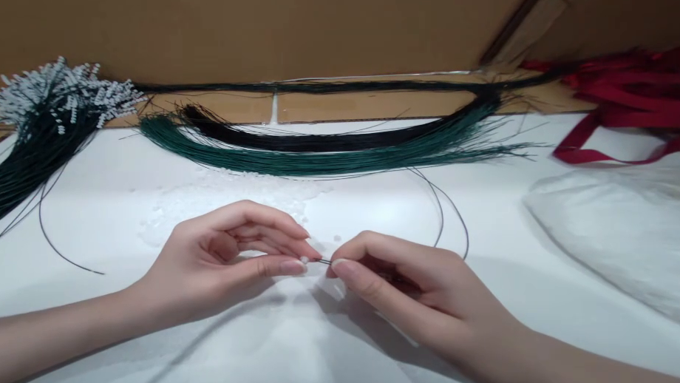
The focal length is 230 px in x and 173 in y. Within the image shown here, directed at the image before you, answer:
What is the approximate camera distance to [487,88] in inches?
17.40

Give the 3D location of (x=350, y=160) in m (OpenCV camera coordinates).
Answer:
(0.009, -0.047, 0.289)

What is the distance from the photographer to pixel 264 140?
29.9 centimetres

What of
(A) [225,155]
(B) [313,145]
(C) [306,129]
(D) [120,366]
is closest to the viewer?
(D) [120,366]

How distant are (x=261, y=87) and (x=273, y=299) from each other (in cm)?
43.9

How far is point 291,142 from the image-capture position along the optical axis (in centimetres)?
30.0

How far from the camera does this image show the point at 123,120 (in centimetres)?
30.0

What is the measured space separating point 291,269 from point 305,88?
0.411 meters

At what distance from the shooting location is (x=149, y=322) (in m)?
0.099

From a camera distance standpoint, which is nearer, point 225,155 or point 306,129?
point 225,155

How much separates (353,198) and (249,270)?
148mm

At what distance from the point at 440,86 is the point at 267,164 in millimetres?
340

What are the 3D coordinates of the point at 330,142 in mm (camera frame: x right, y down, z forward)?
(-14, -81, 305)

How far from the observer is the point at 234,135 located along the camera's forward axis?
0.296 meters

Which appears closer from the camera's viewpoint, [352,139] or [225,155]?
[225,155]

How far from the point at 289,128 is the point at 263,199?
16.2cm

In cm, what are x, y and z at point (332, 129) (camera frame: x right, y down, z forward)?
(-1.4, -11.2, 33.9)

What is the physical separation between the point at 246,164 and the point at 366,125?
0.611ft

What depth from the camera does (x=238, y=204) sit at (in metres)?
0.126

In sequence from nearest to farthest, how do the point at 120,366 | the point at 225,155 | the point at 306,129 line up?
the point at 120,366
the point at 225,155
the point at 306,129

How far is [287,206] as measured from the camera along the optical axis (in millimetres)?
231

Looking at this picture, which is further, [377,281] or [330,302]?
[330,302]

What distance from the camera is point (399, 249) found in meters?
0.142
